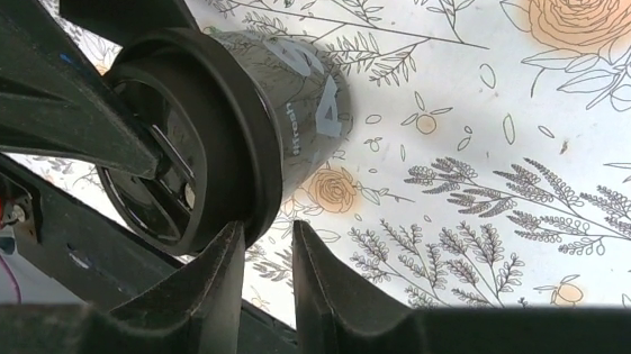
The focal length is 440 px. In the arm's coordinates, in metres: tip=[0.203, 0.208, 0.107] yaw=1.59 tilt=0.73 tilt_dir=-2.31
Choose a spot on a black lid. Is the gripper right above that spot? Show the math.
Black lid: at (170, 159)
Spot straight below the gripper: (273, 226)
Gap right in the image ≈ -0.036 m
Gap up in the image ≈ 0.022 m
Image right, in the arm's axes = (cos(yaw), sin(yaw)) = (cos(1.59), sin(1.59)) = (-0.019, 1.000)
Image up, in the arm's axes = (-sin(yaw), cos(yaw)) = (-1.000, -0.019)
Move = gap right × image right + gap up × image up = -0.036 × (-0.019, 1.000) + 0.022 × (-1.000, -0.019) = (-0.021, -0.036) m
Goal = tip + move = (0.203, 0.208) + (-0.021, -0.036) = (0.182, 0.172) m
Distance to move = √((-0.021)² + (-0.036)²) = 0.042 m
Lined up (within 0.02 m)? 0.042 ≥ 0.02, so no
